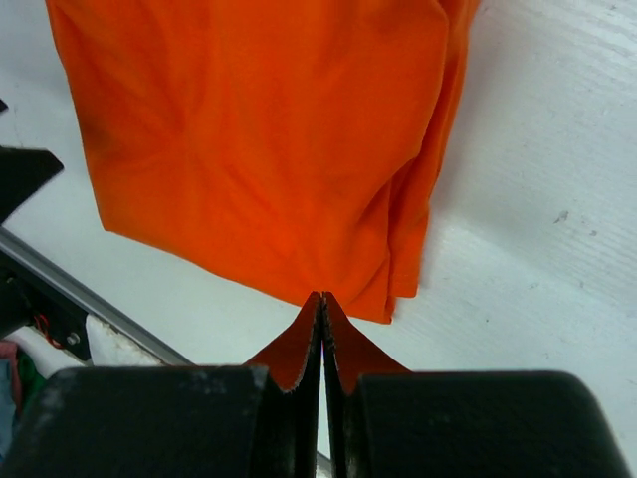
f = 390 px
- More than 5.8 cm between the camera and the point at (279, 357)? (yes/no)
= yes
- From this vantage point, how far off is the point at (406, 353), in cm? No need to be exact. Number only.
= 24
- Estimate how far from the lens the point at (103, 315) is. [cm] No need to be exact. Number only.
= 38
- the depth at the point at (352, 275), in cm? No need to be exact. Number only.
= 20
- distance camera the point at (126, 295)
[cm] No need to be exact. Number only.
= 35
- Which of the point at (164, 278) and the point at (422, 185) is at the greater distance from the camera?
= point at (164, 278)
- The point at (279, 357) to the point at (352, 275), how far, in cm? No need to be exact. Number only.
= 12
